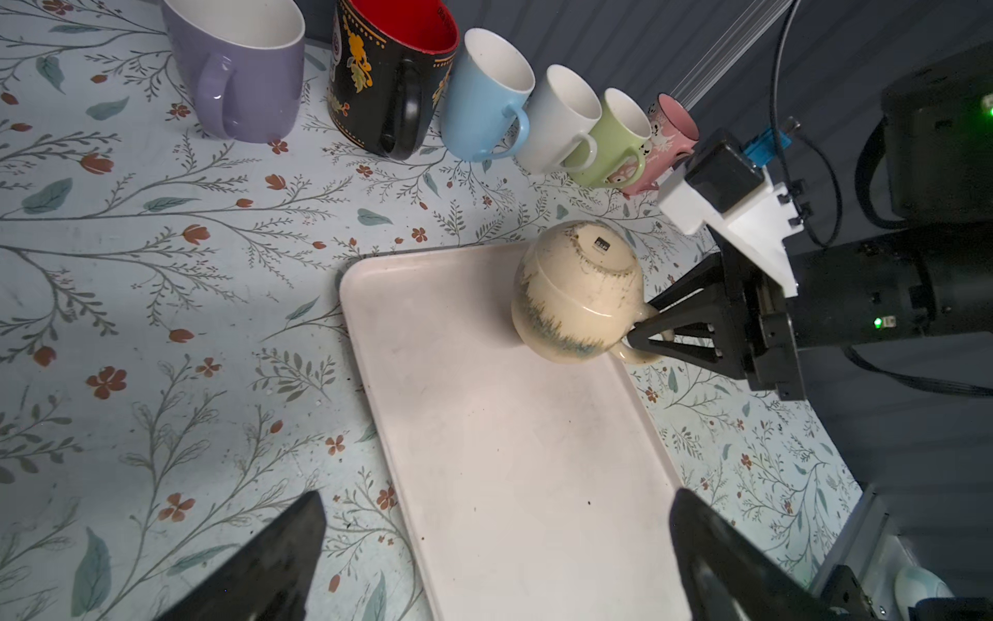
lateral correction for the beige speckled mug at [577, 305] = right
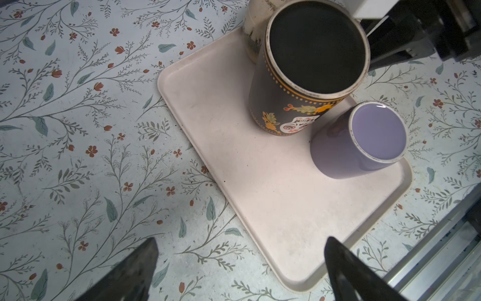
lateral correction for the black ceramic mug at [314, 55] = right
